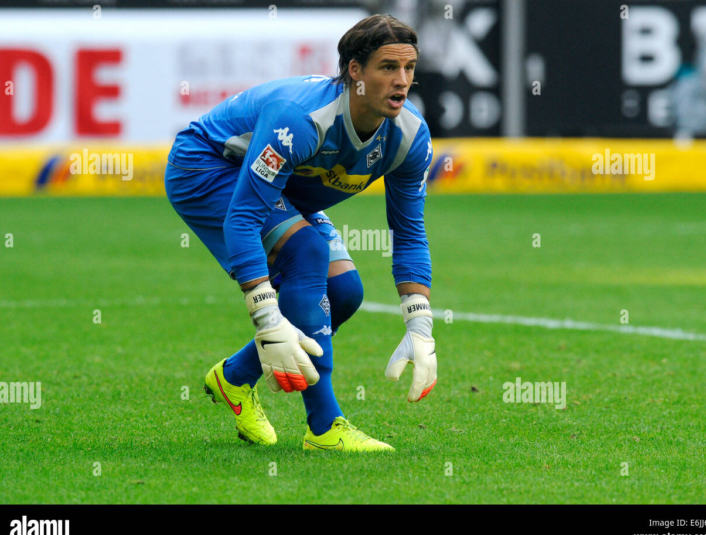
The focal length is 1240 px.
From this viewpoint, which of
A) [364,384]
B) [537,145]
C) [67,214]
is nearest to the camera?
[364,384]

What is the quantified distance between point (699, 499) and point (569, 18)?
2385 centimetres

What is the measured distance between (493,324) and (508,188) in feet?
49.3

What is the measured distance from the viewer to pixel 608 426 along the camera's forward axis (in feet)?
19.4

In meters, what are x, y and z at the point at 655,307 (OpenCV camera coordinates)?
(2.42, 0.32, 9.92)

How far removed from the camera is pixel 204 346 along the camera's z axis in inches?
326

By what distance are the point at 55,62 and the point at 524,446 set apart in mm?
21755

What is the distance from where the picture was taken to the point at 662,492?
15.3 feet

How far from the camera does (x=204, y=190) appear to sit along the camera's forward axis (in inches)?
216

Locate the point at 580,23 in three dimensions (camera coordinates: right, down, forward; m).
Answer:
(5.00, -5.35, 27.22)

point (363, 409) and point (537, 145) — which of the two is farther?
point (537, 145)

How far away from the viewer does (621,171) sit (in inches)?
967

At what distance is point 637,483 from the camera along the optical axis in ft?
15.7

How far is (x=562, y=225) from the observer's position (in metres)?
17.2

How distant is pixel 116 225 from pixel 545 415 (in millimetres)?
11847

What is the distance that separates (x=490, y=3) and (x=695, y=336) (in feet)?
64.6

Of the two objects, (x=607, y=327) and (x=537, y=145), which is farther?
(x=537, y=145)

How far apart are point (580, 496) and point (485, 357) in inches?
128

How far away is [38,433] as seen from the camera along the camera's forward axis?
5.76 meters

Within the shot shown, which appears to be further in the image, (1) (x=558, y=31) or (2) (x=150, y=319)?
(1) (x=558, y=31)

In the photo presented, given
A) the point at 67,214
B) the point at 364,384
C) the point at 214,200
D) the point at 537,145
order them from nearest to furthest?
1. the point at 214,200
2. the point at 364,384
3. the point at 67,214
4. the point at 537,145

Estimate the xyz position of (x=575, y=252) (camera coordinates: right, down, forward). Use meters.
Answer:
(2.52, -0.17, 14.08)

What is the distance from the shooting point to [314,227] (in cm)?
561
